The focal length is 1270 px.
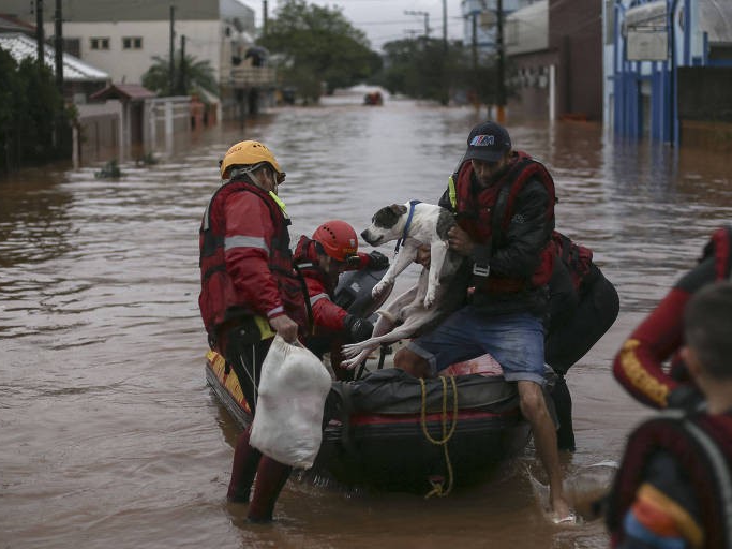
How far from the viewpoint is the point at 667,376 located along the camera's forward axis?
3.49m

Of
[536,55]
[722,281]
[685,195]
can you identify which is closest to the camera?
[722,281]

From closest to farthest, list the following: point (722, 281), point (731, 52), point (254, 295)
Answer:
1. point (722, 281)
2. point (254, 295)
3. point (731, 52)

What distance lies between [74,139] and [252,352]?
32.8 m

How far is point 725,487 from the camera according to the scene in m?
2.86

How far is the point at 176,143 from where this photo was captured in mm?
48766

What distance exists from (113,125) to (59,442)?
129ft

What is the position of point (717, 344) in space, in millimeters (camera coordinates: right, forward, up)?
(807, 2924, -161)

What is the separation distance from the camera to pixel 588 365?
31.9 ft

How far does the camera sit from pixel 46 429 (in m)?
8.04

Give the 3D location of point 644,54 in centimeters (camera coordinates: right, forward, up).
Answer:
(973, 4446, 769)

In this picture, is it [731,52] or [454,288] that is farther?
[731,52]

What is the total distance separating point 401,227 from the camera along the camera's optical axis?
6403mm

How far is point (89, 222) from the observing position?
19991mm

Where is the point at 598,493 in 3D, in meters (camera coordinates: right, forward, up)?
(0.66, 3.61, -0.62)

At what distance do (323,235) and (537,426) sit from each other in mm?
1861

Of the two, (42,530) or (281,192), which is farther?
(281,192)

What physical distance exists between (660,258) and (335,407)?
9512 millimetres

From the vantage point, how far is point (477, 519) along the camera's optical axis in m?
6.29

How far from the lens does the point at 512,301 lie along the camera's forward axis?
6.20m

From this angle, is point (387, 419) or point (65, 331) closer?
point (387, 419)

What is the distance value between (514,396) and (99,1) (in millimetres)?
77715

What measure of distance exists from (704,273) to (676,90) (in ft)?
131
